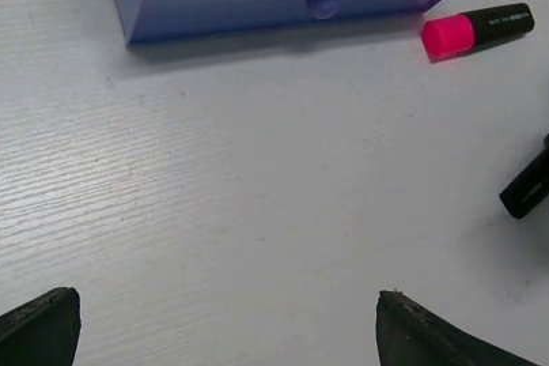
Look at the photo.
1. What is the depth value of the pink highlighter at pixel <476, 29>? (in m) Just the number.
0.38
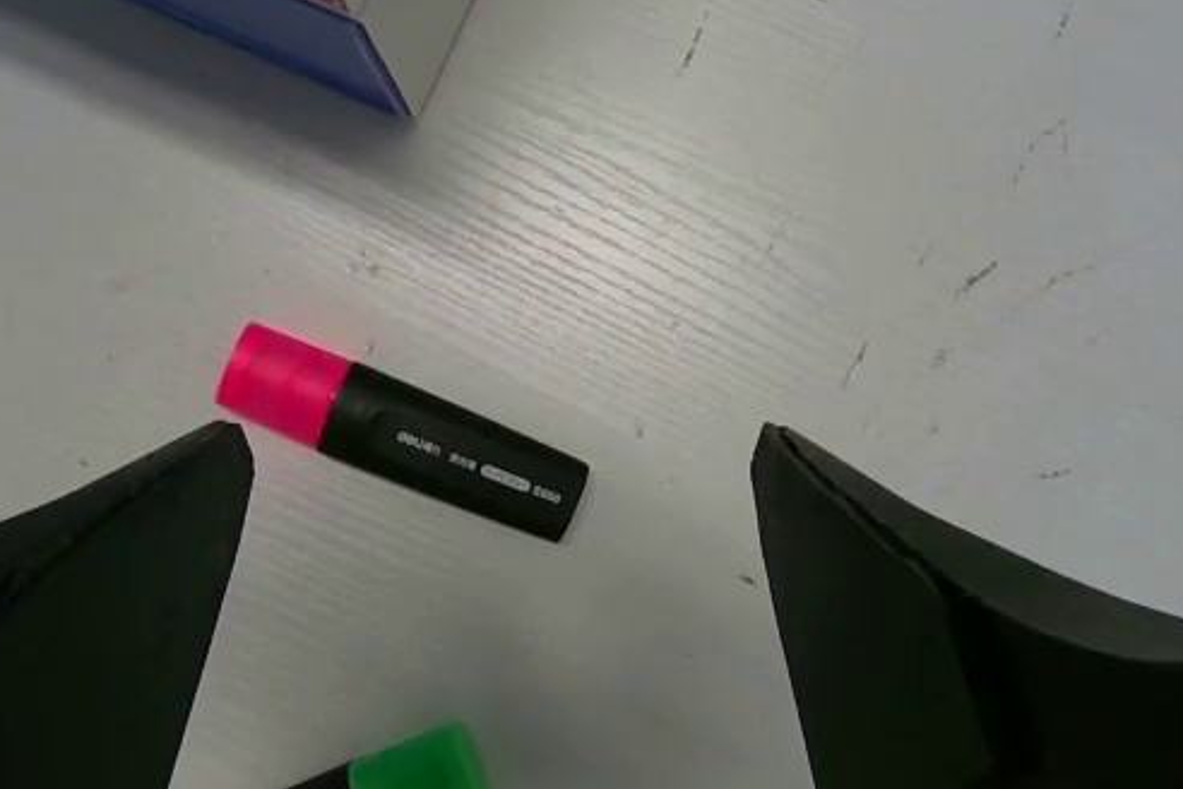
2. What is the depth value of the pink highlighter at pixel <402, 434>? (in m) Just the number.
0.26
